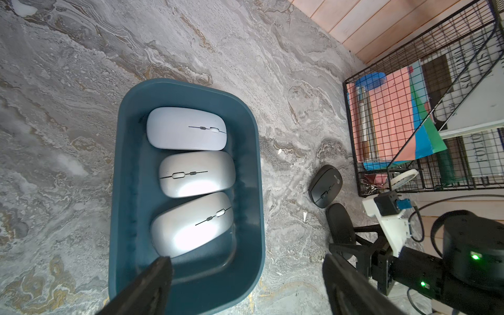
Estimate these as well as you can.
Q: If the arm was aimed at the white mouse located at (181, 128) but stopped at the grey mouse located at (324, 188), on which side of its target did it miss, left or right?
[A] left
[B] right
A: [B]
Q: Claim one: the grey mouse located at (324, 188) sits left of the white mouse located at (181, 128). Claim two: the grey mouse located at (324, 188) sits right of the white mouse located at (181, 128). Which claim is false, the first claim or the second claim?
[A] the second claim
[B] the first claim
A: [B]
